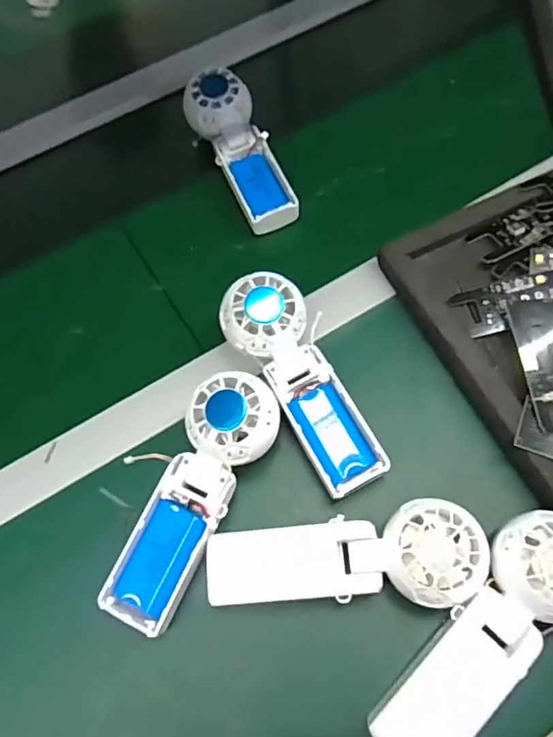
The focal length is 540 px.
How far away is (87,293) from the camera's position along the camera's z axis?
48.1 cm

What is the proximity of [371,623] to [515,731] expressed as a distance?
0.103 metres

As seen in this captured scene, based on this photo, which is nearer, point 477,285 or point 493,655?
point 493,655

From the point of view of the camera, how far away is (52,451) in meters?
0.414

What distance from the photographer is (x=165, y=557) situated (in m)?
0.359

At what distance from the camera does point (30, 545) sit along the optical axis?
389 millimetres

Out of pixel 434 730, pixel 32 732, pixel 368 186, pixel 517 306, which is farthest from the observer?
pixel 368 186

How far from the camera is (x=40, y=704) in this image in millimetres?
348

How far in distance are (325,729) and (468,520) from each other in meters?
0.160

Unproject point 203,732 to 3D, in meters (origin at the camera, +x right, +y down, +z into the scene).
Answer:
(-0.046, 0.227, 0.341)

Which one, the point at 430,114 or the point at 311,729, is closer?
the point at 311,729

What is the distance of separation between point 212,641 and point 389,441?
0.182 meters

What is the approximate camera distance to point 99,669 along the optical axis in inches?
13.81

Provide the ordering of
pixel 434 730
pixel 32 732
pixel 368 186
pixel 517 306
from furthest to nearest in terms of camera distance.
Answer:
pixel 368 186 → pixel 517 306 → pixel 32 732 → pixel 434 730

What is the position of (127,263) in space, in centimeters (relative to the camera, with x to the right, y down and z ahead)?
(-13.3, -9.4, 48.9)

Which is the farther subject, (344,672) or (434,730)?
(344,672)

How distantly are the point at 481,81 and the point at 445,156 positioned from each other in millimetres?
122

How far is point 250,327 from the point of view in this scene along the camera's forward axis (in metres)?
0.394

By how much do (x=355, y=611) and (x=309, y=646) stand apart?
38mm

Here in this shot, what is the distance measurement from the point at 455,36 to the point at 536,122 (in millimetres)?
148

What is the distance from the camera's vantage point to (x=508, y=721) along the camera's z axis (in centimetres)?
33.5

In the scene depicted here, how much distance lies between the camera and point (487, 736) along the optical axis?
1.091 feet

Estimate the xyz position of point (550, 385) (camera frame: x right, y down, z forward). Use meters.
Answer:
(0.192, 0.012, 0.382)
